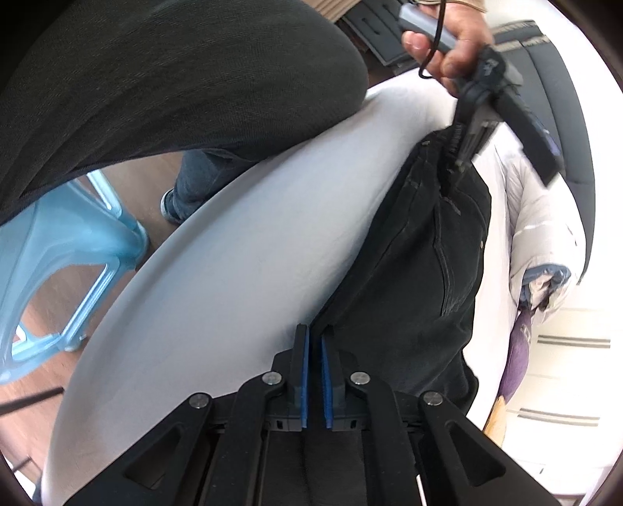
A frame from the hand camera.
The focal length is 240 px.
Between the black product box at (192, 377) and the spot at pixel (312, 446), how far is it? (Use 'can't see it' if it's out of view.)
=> can't see it
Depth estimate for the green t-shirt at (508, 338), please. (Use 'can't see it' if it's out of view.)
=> can't see it
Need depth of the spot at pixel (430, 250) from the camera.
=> About 15.0 cm.
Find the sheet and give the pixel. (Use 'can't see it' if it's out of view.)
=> (234, 253)
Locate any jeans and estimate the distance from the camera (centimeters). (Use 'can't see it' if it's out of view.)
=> (421, 273), 14.4 cm
